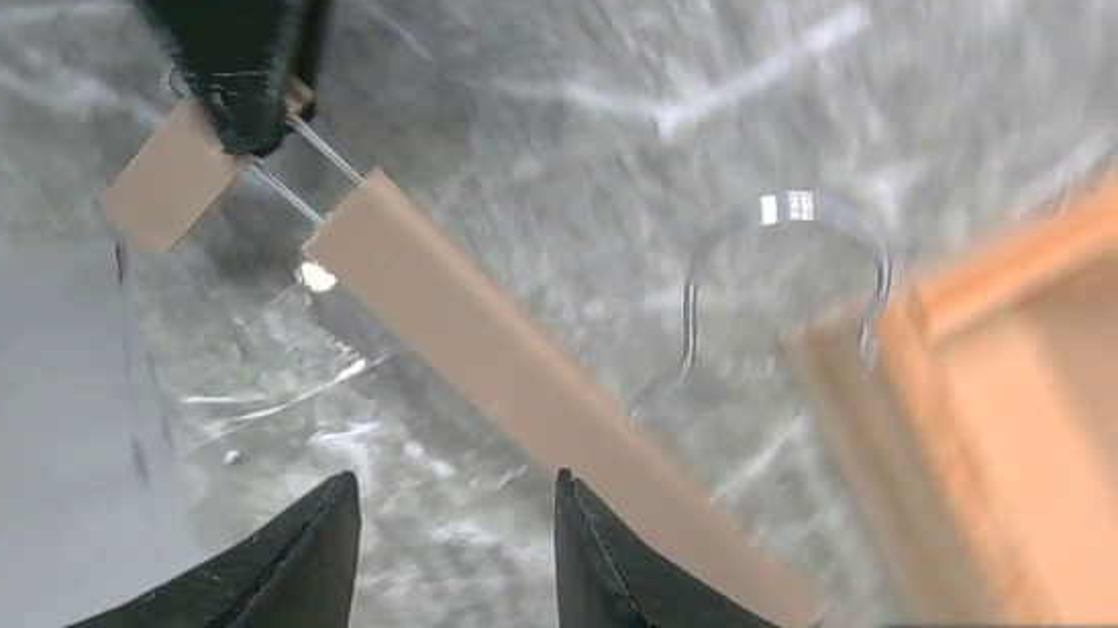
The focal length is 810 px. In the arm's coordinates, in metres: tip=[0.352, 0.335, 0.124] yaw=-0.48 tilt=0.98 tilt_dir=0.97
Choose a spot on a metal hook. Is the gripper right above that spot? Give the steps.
Metal hook: at (798, 204)
Going straight down, the gripper lands at: (405, 483)
Error right in the image ≈ 0.143 m
Error up in the image ≈ 0.102 m
Image right, in the arm's axes = (cos(yaw), sin(yaw)) = (cos(-0.48), sin(-0.48)) = (0.887, -0.462)
Image up, in the arm's axes = (-sin(yaw), cos(yaw)) = (0.462, 0.887)
Move = error right · image right + error up · image up = 0.143 · (0.887, -0.462) + 0.102 · (0.462, 0.887) = (0.174, 0.024) m
New position = tip + move = (0.352, 0.335) + (0.174, 0.024) = (0.526, 0.359) m
Distance to move = √(0.174² + 0.024²) = 0.176 m
Lined up (within 0.02 m)? 0.176 ≥ 0.02, so no
